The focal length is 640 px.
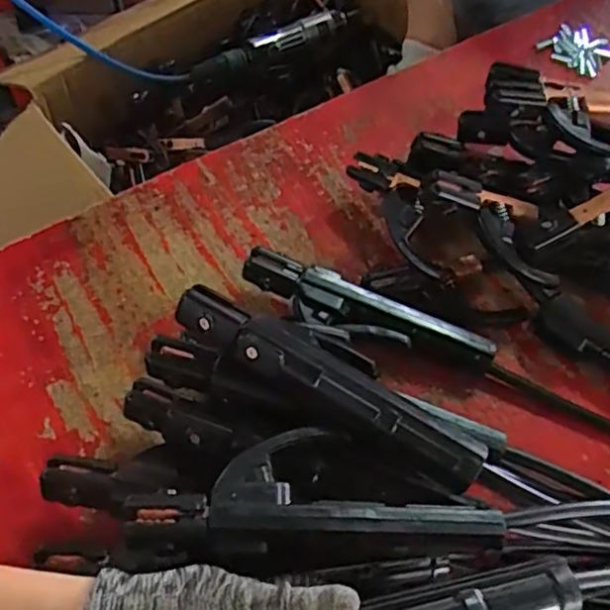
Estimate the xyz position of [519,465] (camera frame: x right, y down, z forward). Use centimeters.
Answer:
(13.7, 10.3, 40.7)

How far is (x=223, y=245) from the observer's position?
54.0cm

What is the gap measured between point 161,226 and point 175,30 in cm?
37.3

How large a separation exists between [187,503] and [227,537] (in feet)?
0.09

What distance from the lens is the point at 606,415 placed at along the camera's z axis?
484 millimetres

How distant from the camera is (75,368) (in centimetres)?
48.4

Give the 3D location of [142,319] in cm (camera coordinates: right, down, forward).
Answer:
(-12.8, 1.1, 50.3)

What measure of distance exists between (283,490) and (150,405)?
124 mm

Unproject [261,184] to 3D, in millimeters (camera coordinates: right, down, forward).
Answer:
(-39, -108, 573)

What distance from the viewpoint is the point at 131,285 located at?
1.711 feet

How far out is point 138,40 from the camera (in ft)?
2.54

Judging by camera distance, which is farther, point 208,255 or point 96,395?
point 208,255

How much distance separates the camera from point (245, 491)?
1.107ft

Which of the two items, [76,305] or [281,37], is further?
[281,37]

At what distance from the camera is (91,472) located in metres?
0.40

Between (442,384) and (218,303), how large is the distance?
199mm

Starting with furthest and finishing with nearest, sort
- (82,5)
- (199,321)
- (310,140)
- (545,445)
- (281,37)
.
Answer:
1. (82,5)
2. (281,37)
3. (310,140)
4. (545,445)
5. (199,321)

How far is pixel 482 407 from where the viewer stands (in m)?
0.48

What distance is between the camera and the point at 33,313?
501 millimetres

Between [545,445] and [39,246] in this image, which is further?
[39,246]

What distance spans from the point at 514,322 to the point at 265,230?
0.22m

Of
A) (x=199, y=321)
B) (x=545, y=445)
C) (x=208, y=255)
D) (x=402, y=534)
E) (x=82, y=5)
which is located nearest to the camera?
(x=402, y=534)

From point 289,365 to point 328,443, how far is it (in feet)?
0.17
